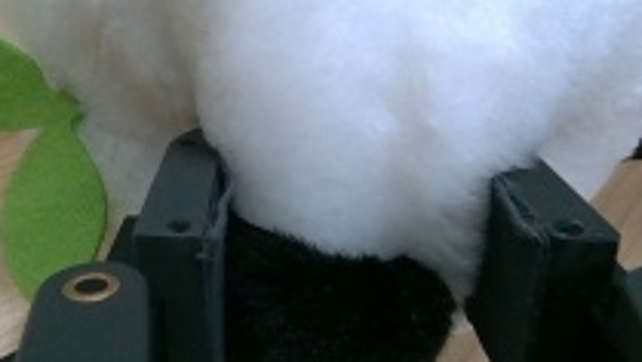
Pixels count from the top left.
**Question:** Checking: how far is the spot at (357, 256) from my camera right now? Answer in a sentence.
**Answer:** The spot at (357, 256) is at a depth of 10.8 cm.

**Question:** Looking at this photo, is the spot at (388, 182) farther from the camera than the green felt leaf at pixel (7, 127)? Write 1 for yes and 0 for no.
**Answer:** 0

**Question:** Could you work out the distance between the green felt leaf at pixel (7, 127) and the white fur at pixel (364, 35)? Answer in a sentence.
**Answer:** The green felt leaf at pixel (7, 127) and the white fur at pixel (364, 35) are 8.0 cm apart.

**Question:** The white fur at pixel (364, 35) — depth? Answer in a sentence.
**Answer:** The camera sees the white fur at pixel (364, 35) at a depth of 9.6 cm.

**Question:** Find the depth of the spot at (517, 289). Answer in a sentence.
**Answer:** The distance between the lens and the spot at (517, 289) is 8.1 cm.

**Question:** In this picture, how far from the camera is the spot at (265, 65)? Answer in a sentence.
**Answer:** The estimated depth of the spot at (265, 65) from the camera is 9.7 cm.

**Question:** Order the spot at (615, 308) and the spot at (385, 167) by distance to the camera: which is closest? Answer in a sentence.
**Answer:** Between the spot at (385, 167) and the spot at (615, 308), the nearer to the camera turns out to be the spot at (615, 308).

